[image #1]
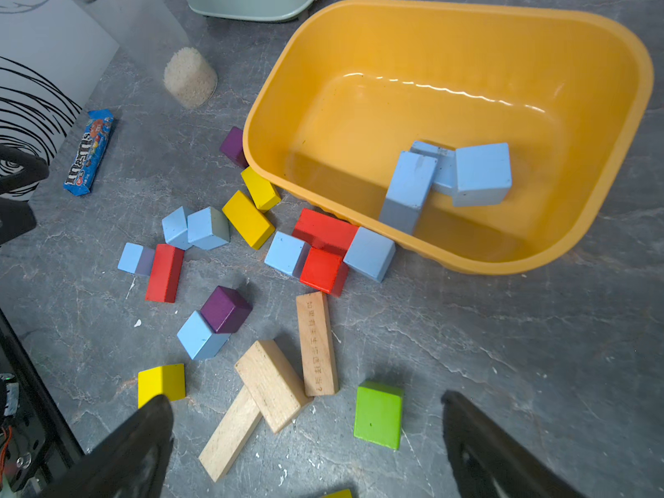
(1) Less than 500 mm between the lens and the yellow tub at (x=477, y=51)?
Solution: yep
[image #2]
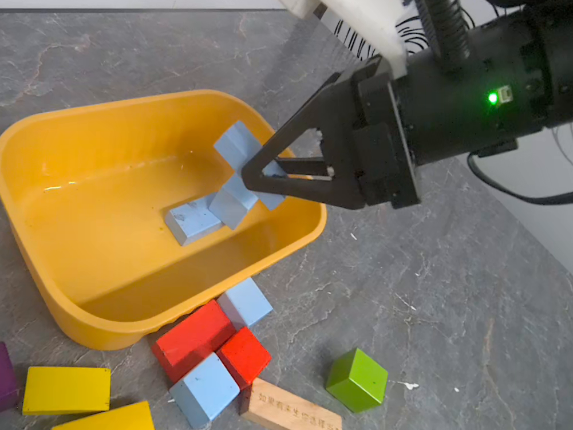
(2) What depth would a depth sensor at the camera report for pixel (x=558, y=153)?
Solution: 700 mm
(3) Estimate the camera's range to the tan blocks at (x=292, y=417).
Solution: 275 mm
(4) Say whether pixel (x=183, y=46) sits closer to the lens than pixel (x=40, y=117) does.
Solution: nope
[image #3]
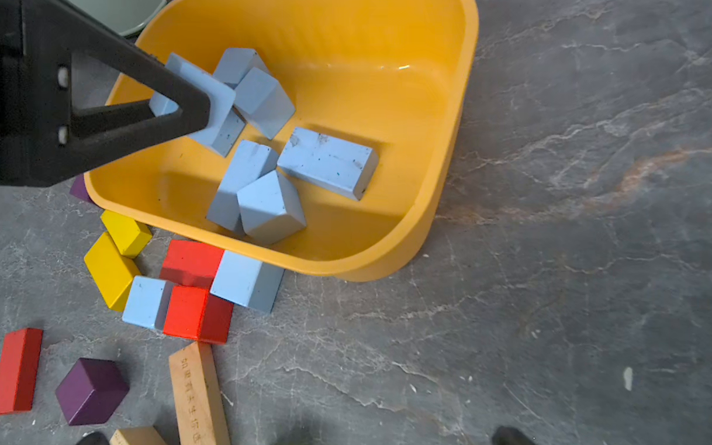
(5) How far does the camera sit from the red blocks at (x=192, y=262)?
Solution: 258 mm
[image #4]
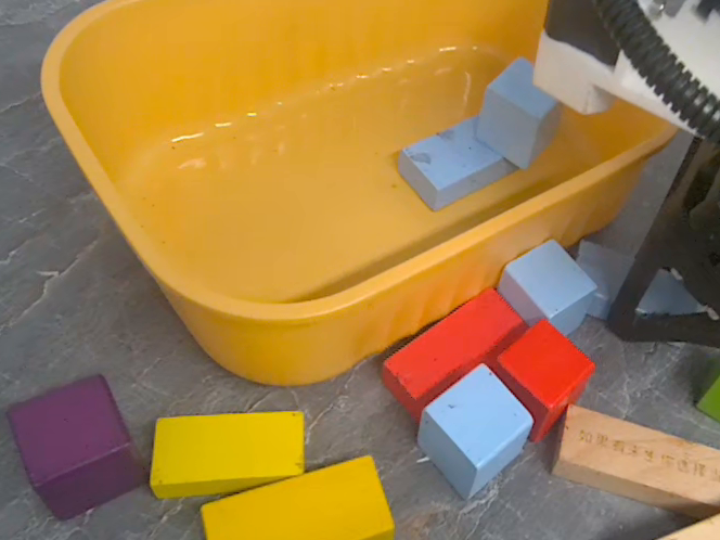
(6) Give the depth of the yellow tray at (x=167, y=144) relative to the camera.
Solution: 364 mm
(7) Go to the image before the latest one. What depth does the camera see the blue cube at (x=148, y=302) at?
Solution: 240 mm
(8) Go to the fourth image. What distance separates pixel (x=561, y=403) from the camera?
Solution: 269 mm
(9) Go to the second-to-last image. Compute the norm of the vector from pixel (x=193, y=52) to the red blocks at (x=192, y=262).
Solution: 165 mm
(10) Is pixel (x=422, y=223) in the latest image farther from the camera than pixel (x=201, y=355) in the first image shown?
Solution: yep
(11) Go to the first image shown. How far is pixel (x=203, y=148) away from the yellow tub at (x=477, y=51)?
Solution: 299 mm
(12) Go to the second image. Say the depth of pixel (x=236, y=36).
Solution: 594 mm
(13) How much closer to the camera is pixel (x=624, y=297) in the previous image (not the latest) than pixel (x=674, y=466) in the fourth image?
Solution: 68 mm
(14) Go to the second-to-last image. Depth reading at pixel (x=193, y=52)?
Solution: 308 mm
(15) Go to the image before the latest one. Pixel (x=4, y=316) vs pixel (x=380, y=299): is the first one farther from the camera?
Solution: yep
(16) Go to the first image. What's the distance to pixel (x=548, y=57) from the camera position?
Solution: 203 mm
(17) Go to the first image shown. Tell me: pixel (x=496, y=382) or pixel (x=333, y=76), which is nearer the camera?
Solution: pixel (x=496, y=382)
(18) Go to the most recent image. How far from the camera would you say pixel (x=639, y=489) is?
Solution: 265 mm
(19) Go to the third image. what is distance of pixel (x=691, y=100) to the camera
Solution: 217 mm
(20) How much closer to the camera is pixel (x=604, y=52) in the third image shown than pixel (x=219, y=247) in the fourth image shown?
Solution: 100 mm
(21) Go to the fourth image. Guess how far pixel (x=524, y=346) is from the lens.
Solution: 280 mm
